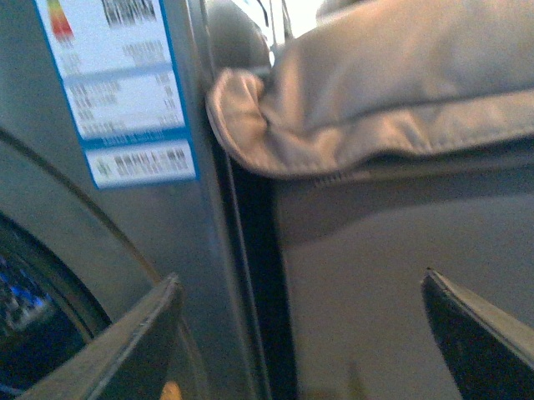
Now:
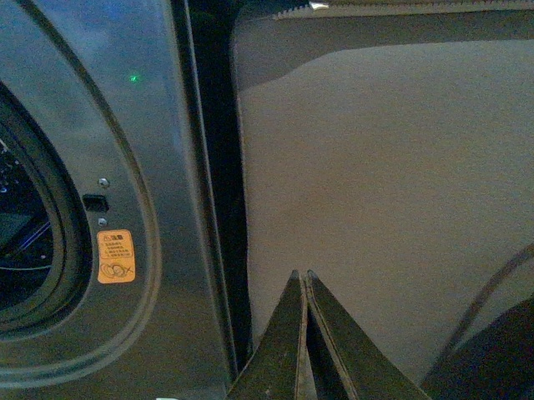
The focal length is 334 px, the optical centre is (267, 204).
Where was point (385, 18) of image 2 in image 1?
[427, 181]
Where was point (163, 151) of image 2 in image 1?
[213, 311]
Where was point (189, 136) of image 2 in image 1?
[239, 295]
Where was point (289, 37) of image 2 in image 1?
[333, 201]
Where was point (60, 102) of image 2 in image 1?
[115, 272]
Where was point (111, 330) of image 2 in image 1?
out of view
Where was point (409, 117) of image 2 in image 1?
[463, 266]
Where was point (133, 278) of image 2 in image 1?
out of view
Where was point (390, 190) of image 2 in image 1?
hidden
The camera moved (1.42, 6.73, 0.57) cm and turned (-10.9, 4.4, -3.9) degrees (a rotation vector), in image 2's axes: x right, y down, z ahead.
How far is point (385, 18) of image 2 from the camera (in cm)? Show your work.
Same point in image 1: (427, 181)
Lens distortion: small
Corrected for the turn = (427, 181) rotated by (10.9, -4.4, 3.9) degrees = (404, 128)
Parallax in y = 128 - 18 = 110 px
Pixels from centre = 128 - 204 = -76 px
Depth = (focal length × move down - pixels from centre × move ahead) / parallax = (334 × 6.73 - (-76) × 0.57) / 110 = (2247.82 - (-43.32)) / 110 = 2291.14 / 110 = 20.8 cm
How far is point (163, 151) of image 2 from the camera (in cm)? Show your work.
Same point in image 1: (213, 311)
Lens distortion: small
Corrected for the turn = (213, 311) rotated by (10.9, -4.4, 3.9) degrees = (184, 241)
Parallax in y = 241 - 151 = 90 px
Pixels from centre = 241 - 204 = 37 px
Depth = (focal length × move down - pixels from centre × move ahead) / parallax = (334 × 6.73 - 37 × 0.57) / 90 = (2247.82 - 21.09) / 90 = 2226.73 / 90 = 24.7 cm
